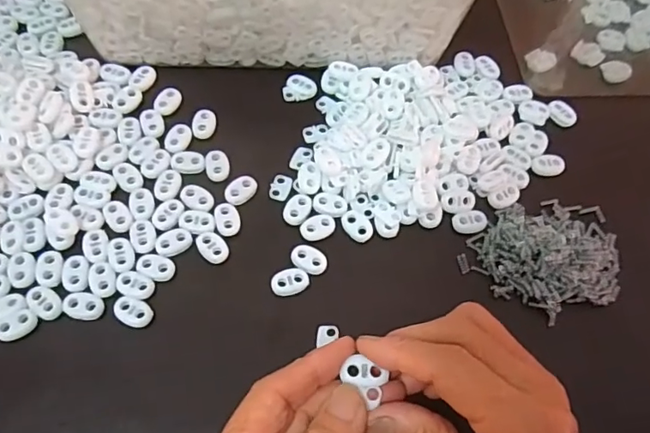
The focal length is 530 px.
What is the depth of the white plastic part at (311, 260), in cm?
32.3
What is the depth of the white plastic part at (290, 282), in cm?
31.7
